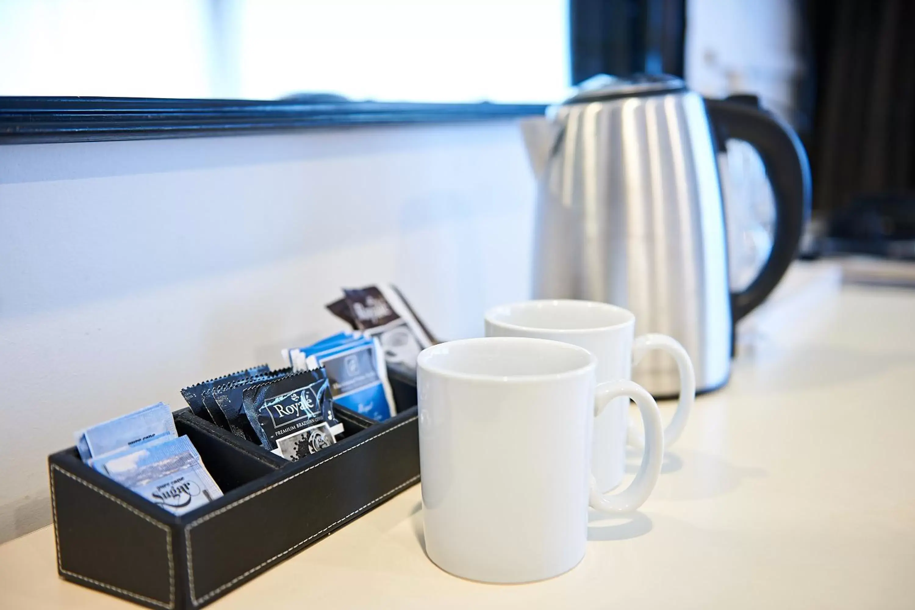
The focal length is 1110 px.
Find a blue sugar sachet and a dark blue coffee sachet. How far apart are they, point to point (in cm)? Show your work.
Blue sugar sachet: pixel (166, 475), depth: about 50.6 cm
Dark blue coffee sachet: pixel (293, 413), depth: about 55.0 cm
Offset across the image: about 5.6 cm
Depth offset = 55.0 - 50.6 = 4.4 cm
Total distance = sqrt(offset across the image^2 + depth offset^2) = sqrt(5.6^2 + 4.4^2) = 7.1 cm
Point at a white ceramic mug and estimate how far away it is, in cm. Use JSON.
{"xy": [516, 454], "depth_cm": 48.3}
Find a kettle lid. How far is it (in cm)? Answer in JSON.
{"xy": [625, 87], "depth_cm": 69.9}
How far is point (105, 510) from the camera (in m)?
0.481
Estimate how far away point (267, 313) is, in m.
0.667
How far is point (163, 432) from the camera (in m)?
0.521
